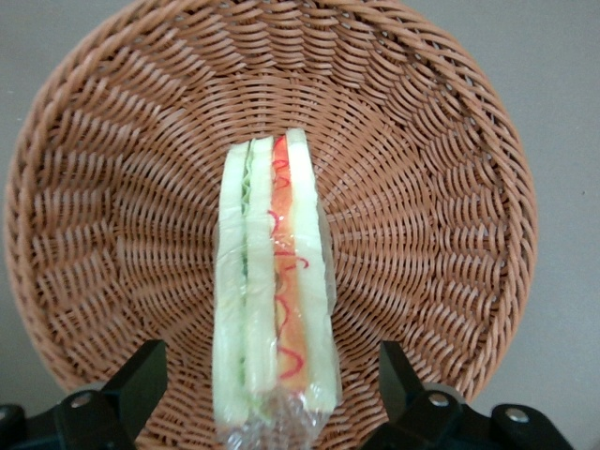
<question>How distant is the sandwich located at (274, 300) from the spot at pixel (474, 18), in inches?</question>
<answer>About 8.8 in.</answer>
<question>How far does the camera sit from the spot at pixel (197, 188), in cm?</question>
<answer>About 23.8 cm.</answer>
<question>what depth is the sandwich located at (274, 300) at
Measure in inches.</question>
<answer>Looks like 5.8 in.</answer>
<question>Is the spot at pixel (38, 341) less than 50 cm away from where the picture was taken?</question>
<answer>Yes.</answer>
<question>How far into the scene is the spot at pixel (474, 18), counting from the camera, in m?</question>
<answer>It's 0.233 m away.</answer>
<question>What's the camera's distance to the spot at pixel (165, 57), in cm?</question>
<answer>20.0 cm, roughly.</answer>
